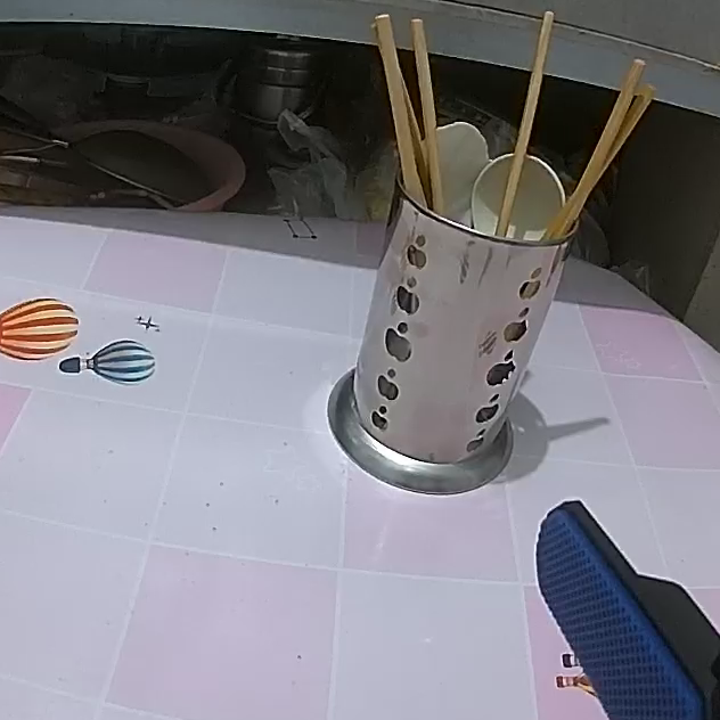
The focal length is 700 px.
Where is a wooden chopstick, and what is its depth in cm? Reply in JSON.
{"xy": [384, 25], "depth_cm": 30.4}
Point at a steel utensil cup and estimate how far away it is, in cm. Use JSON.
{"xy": [460, 303], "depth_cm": 33.2}
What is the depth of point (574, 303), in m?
0.57
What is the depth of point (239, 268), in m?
0.55
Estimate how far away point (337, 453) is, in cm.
41.3
